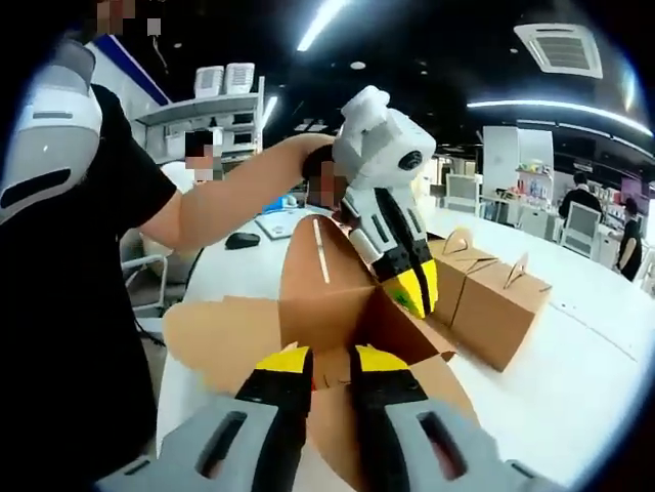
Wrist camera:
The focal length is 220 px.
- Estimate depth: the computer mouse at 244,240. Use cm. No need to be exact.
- 54 cm
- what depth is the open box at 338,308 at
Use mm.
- 200 mm
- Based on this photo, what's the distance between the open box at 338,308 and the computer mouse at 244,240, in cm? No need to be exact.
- 43 cm
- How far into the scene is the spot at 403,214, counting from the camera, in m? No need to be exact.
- 0.20 m
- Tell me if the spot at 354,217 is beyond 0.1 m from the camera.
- yes
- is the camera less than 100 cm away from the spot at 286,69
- no
